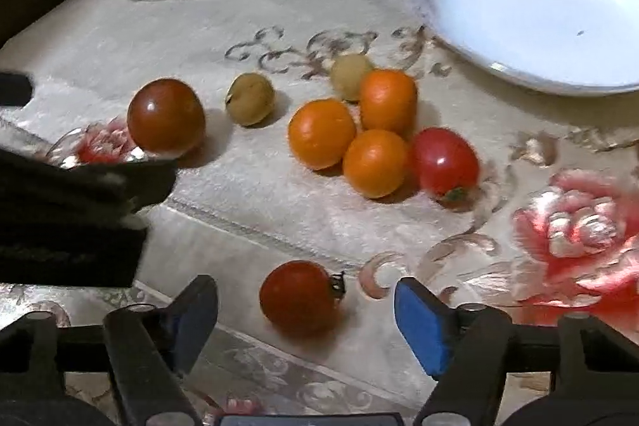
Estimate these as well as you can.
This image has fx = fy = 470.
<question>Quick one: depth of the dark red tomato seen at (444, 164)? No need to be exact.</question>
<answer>around 19cm</answer>
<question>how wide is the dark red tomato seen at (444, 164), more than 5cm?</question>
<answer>no</answer>
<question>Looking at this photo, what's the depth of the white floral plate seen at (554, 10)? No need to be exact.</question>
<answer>around 26cm</answer>
